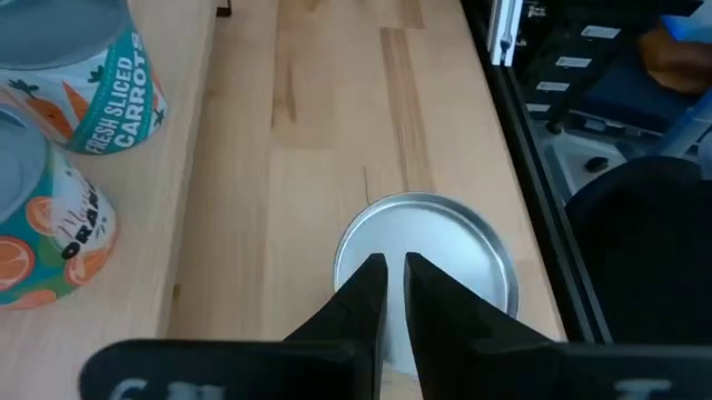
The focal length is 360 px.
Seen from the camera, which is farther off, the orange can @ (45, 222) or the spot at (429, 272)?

the orange can @ (45, 222)

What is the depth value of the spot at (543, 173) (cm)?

28.3 centimeters

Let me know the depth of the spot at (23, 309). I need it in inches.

5.9 inches

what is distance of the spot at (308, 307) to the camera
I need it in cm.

21.0 centimeters

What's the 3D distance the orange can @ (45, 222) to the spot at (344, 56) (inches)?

9.8 inches

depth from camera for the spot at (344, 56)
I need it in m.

0.311 meters

